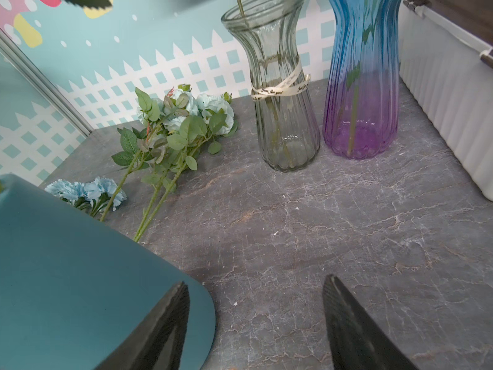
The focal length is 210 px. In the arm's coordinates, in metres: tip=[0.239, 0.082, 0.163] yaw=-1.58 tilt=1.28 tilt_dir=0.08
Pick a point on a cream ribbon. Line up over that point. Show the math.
Cream ribbon: at (282, 89)
Where the gripper would land: (300, 356)
Offset right in the picture ≈ 0.033 m, after correcting for the viewing angle (in raw pixels, the point is left of the landing spot)
Offset up in the picture ≈ 0.230 m
Picture right, in the arm's axes = (cos(yaw), sin(yaw)) = (cos(-1.58), sin(-1.58)) = (-0.009, -1.000)
Picture up, in the arm's axes = (-sin(yaw), cos(yaw)) = (1.000, -0.009)
Move = offset right × picture right + offset up × picture up = 0.033 × (-0.009, -1.000) + 0.230 × (1.000, -0.009) = (0.230, -0.035) m
Goal = tip + move = (0.239, 0.082) + (0.230, -0.035) = (0.469, 0.047) m
Distance to move = √(0.230² + (-0.035)²) = 0.233 m
Lined up before the move (within 0.02 m)? 0.233 ≥ 0.02, so no
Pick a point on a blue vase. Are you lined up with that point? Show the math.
Blue vase: at (362, 89)
Where the gripper would land: (300, 356)
Offset right in the picture ≈ 0.132 m
Offset up in the picture ≈ 0.234 m
Picture right, in the arm's axes = (cos(yaw), sin(yaw)) = (cos(-1.58), sin(-1.58)) = (-0.009, -1.000)
Picture up, in the arm's axes = (-sin(yaw), cos(yaw)) = (1.000, -0.009)
Move = offset right × picture right + offset up × picture up = 0.132 × (-0.009, -1.000) + 0.234 × (1.000, -0.009) = (0.233, -0.134) m
Goal = tip + move = (0.239, 0.082) + (0.233, -0.134) = (0.472, -0.052) m
Distance to move = √(0.233² + (-0.134)²) = 0.269 m
Lined up (within 0.02 m)? 0.269 ≥ 0.02, so no
